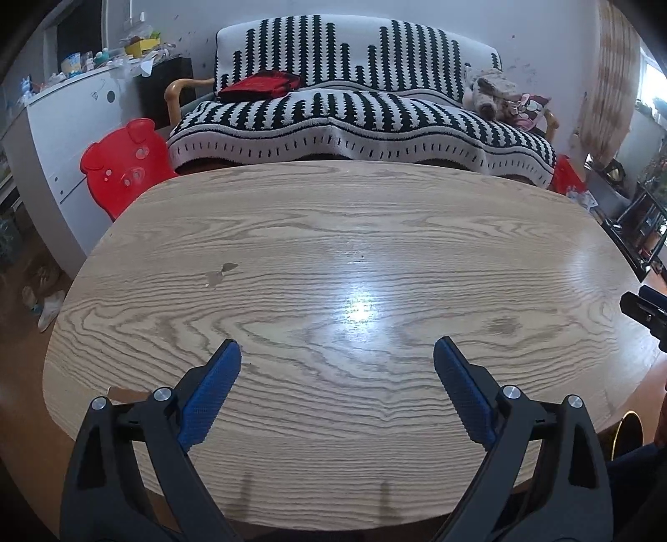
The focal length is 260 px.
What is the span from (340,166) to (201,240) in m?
0.279

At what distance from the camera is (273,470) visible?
0.142m

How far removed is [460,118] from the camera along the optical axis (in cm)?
73.3

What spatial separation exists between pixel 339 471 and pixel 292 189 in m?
0.374

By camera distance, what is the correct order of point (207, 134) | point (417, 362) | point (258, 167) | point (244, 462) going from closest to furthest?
point (244, 462)
point (417, 362)
point (258, 167)
point (207, 134)

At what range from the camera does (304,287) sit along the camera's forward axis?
0.849 ft

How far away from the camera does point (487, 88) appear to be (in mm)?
720

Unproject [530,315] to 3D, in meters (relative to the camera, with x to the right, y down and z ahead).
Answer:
(0.231, 0.053, 0.233)

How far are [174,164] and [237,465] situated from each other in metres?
0.947

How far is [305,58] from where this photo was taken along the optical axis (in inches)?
36.11

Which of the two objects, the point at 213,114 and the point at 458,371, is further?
the point at 213,114

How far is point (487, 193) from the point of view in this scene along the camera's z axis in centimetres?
41.6

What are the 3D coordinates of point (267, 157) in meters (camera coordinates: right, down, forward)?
(-0.223, -0.374, 0.770)

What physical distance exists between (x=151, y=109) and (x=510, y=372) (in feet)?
5.679

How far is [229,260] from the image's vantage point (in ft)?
0.925

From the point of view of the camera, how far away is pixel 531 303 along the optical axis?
0.244 m

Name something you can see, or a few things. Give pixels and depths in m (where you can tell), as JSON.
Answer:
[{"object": "red cloth", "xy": [261, 85], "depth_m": 0.800}, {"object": "oval wooden table", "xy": [334, 233], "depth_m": 0.315}, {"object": "black-and-white striped sofa", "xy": [358, 112], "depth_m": 0.717}, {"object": "red pig-shaped stool", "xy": [125, 164], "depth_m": 0.579}, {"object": "small stain", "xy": [221, 273], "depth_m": 0.269}, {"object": "cluttered white cabinet", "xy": [63, 125]}]

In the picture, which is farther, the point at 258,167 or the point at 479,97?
the point at 479,97
